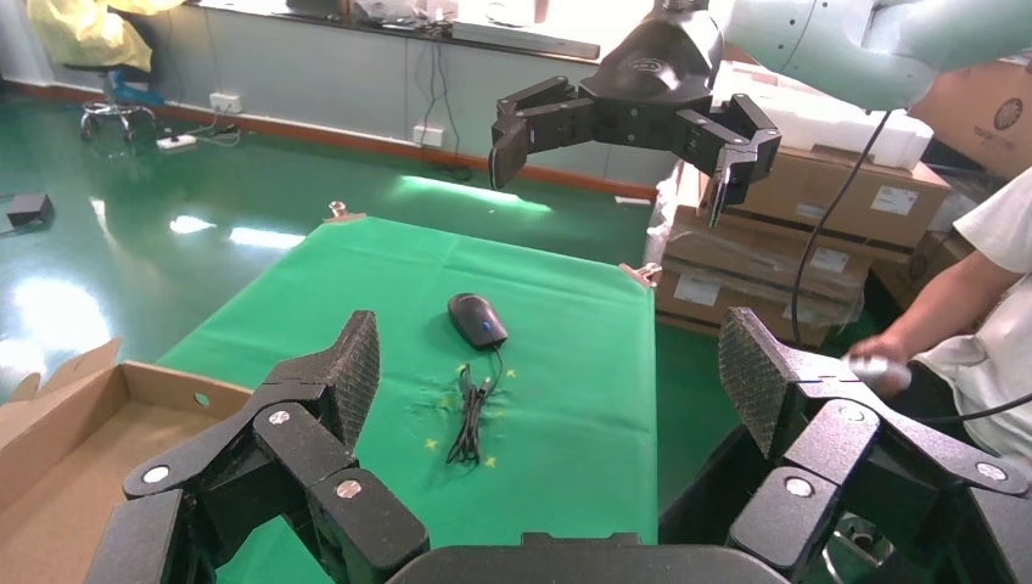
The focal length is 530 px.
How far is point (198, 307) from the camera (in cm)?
189.1
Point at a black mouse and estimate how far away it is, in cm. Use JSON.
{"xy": [477, 320], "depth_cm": 72.8}
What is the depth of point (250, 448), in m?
0.103
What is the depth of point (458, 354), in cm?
70.3
